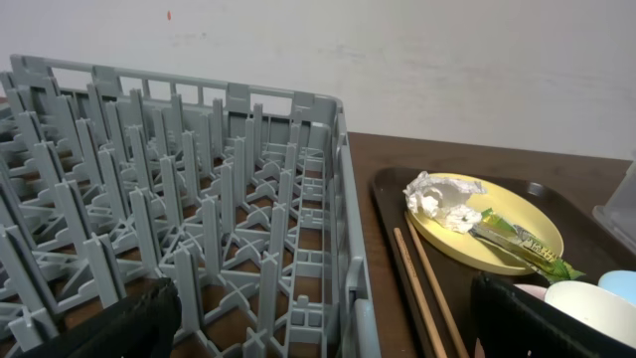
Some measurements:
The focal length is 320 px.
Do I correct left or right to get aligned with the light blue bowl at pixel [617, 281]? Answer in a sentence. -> The side of the gripper that the light blue bowl at pixel [617, 281] is on is the right.
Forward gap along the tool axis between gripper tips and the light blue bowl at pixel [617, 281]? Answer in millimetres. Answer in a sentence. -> The forward offset of the light blue bowl at pixel [617, 281] from the gripper's fingertips along the approach axis is 142 mm.
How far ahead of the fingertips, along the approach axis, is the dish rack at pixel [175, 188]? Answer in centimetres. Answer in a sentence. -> The approach-axis offset between the TCP and the dish rack at pixel [175, 188] is 20.5 cm.
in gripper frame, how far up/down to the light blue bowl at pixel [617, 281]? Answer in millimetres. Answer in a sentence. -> The up/down offset of the light blue bowl at pixel [617, 281] from the tool axis, in the gripper's frame, is 131 mm down.
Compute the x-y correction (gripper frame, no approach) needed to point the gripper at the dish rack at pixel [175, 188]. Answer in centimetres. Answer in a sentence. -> To center the dish rack at pixel [175, 188] on the tool axis, the gripper moves 14.1 cm left and 7.3 cm down.
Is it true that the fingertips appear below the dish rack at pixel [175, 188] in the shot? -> Yes.
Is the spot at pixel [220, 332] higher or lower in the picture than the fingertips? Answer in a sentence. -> The spot at pixel [220, 332] is lower in the picture.
